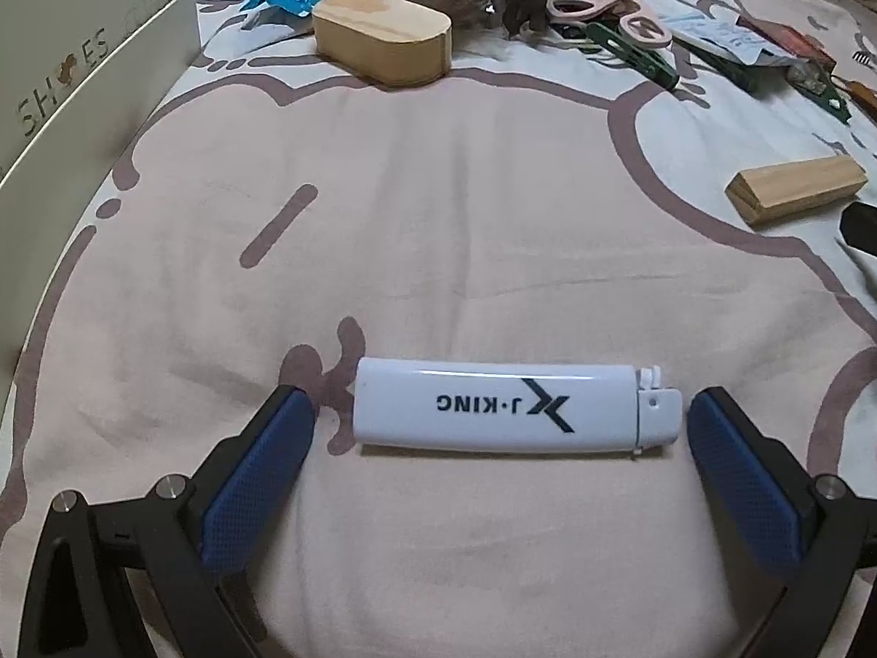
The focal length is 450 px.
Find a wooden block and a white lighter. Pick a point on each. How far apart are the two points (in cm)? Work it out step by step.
Wooden block: at (395, 42), depth ≈ 16.9 cm
White lighter: at (407, 403), depth ≈ 9.4 cm
Offset in the image plane ≈ 12.6 cm
Depth offset = 16.9 - 9.4 = 7.5 cm
Straight-line distance = √(offset in the image plane² + depth offset²) = √(12.6² + 7.5²) = 14.7 cm
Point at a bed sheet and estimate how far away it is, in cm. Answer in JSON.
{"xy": [294, 220], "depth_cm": 12.8}
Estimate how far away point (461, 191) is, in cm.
14.0
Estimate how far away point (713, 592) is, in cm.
7.2
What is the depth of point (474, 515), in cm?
8.3
